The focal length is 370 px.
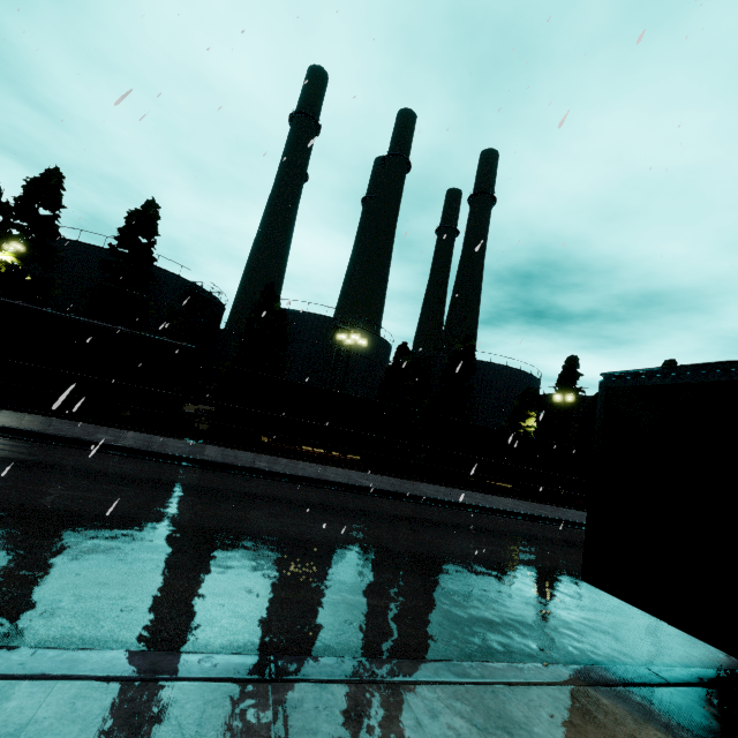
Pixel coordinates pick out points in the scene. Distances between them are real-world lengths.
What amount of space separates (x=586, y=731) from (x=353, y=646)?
7.58 ft

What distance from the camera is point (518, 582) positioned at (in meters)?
7.77

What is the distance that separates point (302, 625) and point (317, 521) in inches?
195

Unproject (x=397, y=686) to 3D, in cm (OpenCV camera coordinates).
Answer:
(25, 282, 328)

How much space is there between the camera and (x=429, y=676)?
11.4 feet

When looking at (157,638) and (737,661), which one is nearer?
(157,638)

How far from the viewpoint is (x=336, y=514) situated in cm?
1047

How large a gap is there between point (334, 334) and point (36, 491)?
33.0 meters

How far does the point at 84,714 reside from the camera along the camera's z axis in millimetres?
2383

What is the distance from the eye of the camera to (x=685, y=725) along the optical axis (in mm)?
3584

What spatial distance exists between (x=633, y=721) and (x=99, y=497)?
912cm

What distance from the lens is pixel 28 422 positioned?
13773 millimetres

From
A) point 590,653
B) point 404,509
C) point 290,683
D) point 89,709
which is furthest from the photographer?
point 404,509

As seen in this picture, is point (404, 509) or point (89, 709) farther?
point (404, 509)

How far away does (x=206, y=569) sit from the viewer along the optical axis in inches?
213

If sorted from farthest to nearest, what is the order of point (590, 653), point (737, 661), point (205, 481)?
point (205, 481)
point (737, 661)
point (590, 653)

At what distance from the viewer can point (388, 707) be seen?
3.00 metres

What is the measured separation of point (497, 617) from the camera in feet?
19.1

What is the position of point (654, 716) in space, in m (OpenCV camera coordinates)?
(2.81, 3.42, 3.63)

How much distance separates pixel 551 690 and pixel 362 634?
2078mm

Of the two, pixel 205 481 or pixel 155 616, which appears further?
pixel 205 481

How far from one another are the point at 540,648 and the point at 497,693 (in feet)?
7.05

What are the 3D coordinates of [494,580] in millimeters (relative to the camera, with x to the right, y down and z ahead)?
(2575, 4355, 7594)
